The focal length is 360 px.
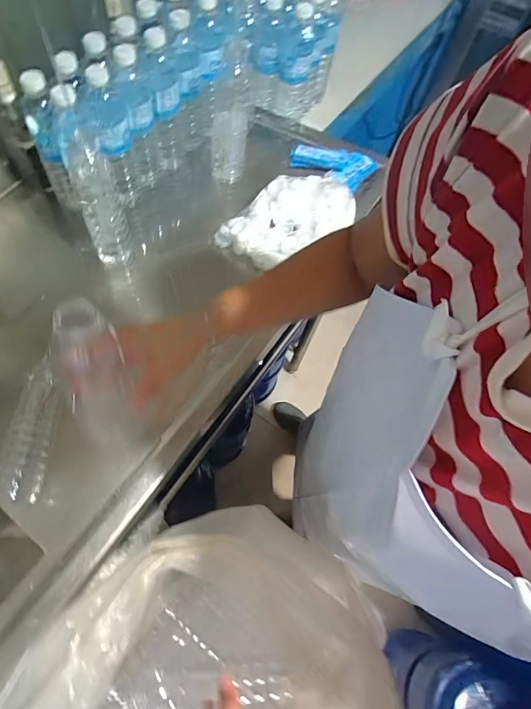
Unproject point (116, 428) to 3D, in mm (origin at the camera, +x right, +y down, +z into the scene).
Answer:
(-215, 107, 473)

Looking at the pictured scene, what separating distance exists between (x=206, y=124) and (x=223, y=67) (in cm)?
9.0

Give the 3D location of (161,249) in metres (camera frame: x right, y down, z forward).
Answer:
(-0.196, -0.180, 0.640)

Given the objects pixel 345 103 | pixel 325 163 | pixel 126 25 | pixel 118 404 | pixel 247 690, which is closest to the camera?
pixel 247 690

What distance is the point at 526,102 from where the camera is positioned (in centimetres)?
21.9

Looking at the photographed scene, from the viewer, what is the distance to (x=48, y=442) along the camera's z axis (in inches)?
16.80

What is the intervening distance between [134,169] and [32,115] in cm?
17.2

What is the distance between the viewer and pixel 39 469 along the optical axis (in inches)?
16.39

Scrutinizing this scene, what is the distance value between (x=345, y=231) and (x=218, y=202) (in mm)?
349

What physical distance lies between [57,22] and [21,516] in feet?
4.282

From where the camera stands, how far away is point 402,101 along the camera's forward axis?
1494 millimetres

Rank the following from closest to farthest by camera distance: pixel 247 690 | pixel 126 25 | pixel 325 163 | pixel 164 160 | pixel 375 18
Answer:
pixel 247 690 < pixel 126 25 < pixel 164 160 < pixel 325 163 < pixel 375 18

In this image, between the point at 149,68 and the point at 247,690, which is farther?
the point at 149,68

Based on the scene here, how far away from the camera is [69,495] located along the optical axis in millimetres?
426

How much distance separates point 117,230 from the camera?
552 mm

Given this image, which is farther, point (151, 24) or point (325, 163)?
point (325, 163)

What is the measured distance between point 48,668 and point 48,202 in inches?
28.69

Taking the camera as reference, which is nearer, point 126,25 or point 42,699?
point 42,699

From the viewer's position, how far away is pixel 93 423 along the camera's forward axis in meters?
0.462

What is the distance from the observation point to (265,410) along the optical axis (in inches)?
56.94

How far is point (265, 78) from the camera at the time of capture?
30.76 inches

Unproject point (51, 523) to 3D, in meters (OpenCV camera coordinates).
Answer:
(-0.279, 0.219, 0.407)

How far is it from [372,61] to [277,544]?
4.912 feet
